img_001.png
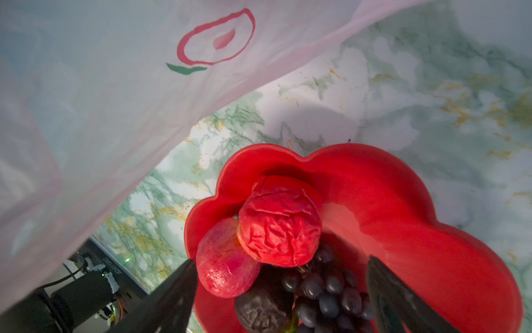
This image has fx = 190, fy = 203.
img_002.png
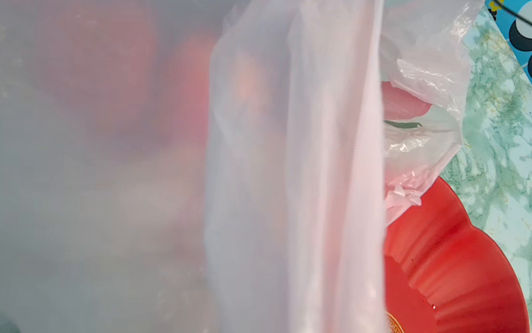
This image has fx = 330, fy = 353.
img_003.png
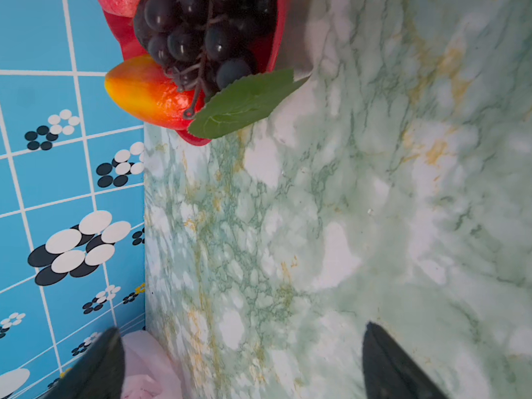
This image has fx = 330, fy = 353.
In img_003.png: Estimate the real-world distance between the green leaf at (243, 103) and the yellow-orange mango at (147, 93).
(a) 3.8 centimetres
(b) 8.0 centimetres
b

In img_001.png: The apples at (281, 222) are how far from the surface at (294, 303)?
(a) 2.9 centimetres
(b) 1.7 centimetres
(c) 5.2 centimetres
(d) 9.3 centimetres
d

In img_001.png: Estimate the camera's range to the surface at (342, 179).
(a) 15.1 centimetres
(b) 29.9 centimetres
a

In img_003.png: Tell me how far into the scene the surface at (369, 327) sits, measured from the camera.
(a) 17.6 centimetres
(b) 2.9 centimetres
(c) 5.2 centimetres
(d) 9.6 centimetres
d

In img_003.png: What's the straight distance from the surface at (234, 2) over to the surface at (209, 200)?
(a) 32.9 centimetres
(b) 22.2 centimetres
b

